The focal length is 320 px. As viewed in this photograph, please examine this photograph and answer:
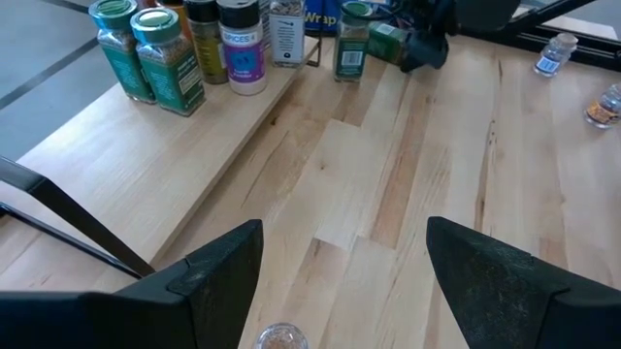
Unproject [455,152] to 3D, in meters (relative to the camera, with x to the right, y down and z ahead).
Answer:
(0.193, -0.033, 0.422)

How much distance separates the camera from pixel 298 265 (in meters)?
0.320

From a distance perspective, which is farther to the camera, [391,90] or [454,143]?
[391,90]

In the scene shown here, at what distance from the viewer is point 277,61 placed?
433 millimetres

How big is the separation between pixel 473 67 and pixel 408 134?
8.78 inches

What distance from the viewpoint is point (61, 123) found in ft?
5.008

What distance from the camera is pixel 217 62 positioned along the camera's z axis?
0.385 m

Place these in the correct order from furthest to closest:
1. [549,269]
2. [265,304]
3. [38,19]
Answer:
[38,19] → [265,304] → [549,269]

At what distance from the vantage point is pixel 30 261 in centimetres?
30.9

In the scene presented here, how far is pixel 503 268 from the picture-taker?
0.068m

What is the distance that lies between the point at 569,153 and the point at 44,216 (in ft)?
2.061

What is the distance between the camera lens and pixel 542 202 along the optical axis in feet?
1.251

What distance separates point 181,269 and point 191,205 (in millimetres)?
253

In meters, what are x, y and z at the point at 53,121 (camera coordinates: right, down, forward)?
(-1.272, -0.273, 1.528)

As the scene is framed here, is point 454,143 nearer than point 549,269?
No

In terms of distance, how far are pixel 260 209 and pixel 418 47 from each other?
29.5 centimetres

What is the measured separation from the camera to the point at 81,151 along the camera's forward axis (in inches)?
13.21
